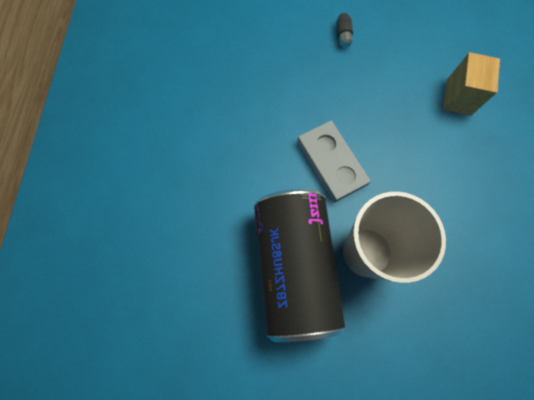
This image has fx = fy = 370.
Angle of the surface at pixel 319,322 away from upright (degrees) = 75
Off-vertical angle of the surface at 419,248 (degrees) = 7
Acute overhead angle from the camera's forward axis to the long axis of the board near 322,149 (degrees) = 32
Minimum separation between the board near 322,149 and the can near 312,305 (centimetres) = 2.0
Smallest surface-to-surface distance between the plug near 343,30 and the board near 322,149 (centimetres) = 9.8
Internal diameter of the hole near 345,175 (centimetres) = 2.0
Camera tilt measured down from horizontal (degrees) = 74
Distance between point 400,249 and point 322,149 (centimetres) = 12.7
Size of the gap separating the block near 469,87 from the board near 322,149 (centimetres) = 12.2
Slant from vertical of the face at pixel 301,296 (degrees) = 84
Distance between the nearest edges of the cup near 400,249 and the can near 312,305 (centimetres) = 1.2
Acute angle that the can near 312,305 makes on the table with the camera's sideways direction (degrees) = 84
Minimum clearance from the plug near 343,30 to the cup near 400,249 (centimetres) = 20.7
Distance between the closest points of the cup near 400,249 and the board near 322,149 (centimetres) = 3.2
